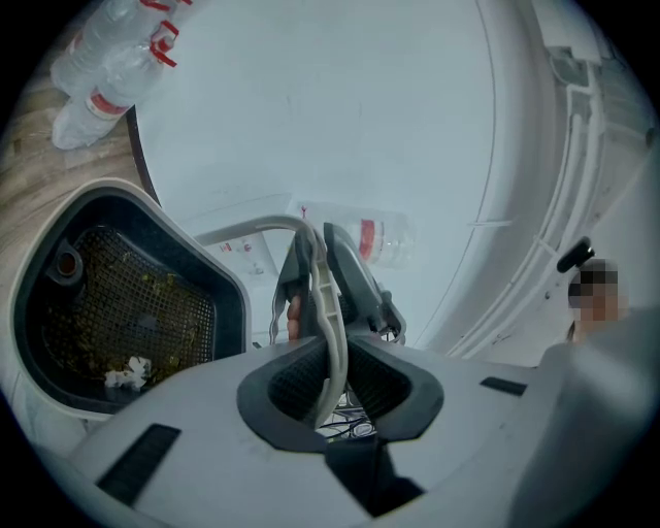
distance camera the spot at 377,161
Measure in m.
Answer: approximately 0.586 m
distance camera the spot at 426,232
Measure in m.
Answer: approximately 0.777 m
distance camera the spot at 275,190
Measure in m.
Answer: approximately 0.621 m
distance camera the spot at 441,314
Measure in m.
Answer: approximately 1.156 m
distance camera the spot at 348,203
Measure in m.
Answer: approximately 0.677 m
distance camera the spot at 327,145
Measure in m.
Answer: approximately 0.545 m
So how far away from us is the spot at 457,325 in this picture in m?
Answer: approximately 1.325 m
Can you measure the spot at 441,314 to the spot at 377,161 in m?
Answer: approximately 1.298 m
